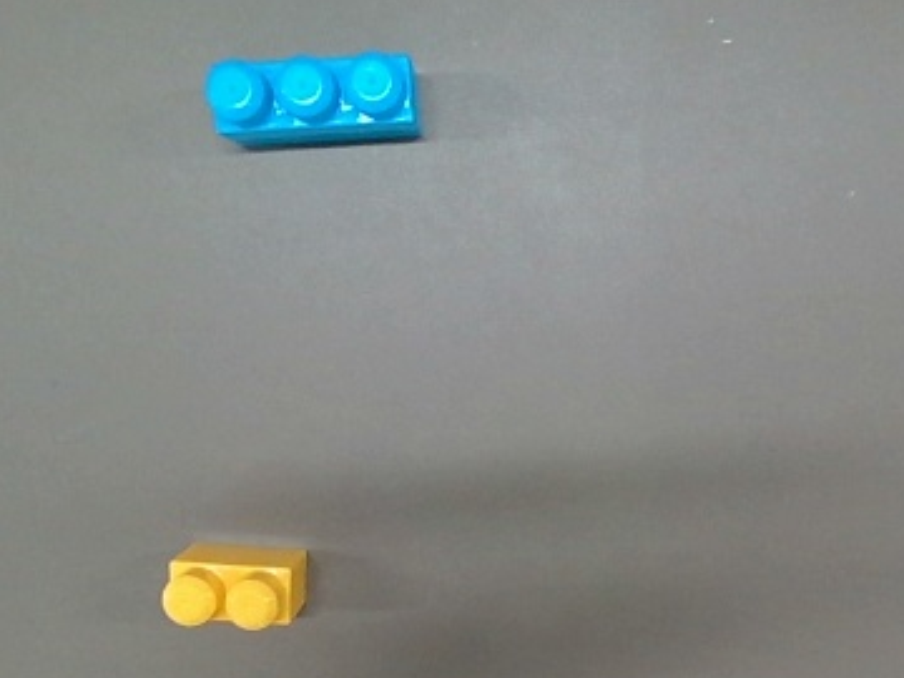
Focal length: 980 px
Q: What's your best estimate of how long the block at pixel (360,99) is?
a) 2.8 cm b) 9.4 cm c) 5.2 cm
A: b)
Q: I need the width of the block at pixel (360,99).
a) 1.9 cm b) 17.7 cm c) 4.1 cm d) 8.5 cm
A: c)
